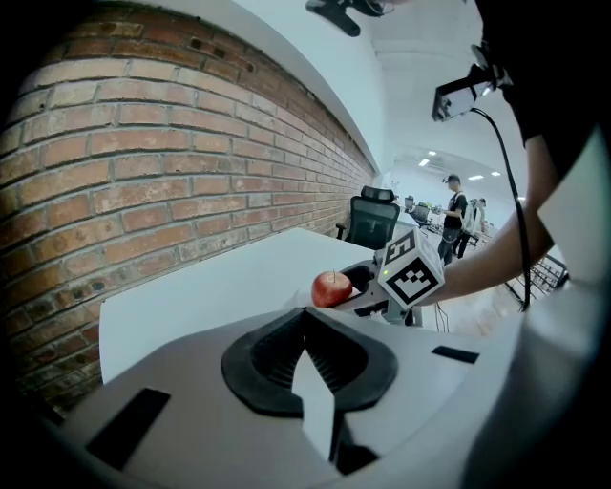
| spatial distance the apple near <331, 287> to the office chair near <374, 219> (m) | 1.37 |
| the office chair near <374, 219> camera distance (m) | 1.39 |
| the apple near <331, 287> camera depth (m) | 0.24 |
